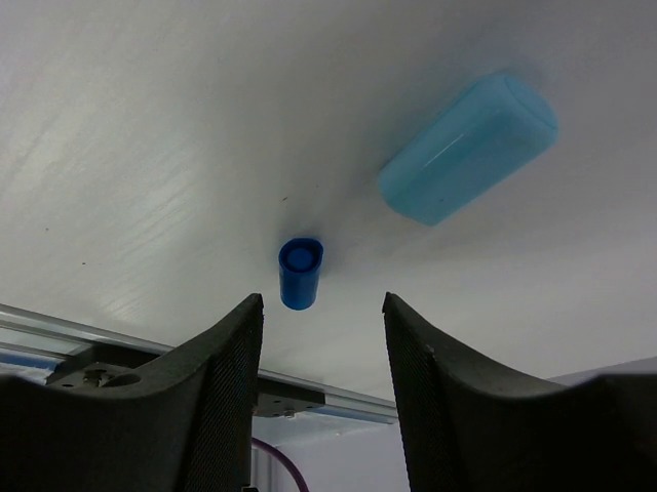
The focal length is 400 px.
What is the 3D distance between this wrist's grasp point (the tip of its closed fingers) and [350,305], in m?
0.05

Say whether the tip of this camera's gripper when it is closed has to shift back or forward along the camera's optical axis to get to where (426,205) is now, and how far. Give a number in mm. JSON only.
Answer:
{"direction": "back", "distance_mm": 43}

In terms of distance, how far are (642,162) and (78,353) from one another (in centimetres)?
27.4

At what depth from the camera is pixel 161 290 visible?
0.17 meters

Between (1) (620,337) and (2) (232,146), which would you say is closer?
(2) (232,146)

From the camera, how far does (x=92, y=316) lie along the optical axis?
191 mm

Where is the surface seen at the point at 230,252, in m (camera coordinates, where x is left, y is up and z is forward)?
(0.036, -0.002, 0.150)

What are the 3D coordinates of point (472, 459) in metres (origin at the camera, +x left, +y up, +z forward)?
(-0.023, -0.033, 0.062)

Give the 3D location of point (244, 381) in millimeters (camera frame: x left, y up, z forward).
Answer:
(23, -38, 113)

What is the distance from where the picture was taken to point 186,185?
11.8 cm

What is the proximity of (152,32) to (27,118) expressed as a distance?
41mm

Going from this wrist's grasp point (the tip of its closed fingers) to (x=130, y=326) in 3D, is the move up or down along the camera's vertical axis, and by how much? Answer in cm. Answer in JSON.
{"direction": "down", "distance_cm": 2.0}

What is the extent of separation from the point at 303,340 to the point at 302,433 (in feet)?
1.16

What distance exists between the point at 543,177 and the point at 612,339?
0.23 metres

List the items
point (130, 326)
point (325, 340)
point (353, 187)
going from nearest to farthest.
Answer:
1. point (353, 187)
2. point (130, 326)
3. point (325, 340)

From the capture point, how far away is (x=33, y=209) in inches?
4.82

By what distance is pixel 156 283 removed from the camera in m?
0.17

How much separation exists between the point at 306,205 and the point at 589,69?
0.08 meters

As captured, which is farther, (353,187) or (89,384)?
(353,187)

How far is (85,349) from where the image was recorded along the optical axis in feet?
0.72

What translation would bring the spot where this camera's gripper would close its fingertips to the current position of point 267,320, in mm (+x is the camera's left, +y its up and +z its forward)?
(29, -17, 59)

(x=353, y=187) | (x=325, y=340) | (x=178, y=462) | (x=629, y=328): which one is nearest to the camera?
(x=178, y=462)

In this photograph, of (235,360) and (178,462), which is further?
(235,360)

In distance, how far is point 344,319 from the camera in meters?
0.21

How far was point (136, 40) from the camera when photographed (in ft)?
0.26

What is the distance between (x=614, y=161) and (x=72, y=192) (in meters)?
0.16

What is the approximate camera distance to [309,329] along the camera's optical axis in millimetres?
224
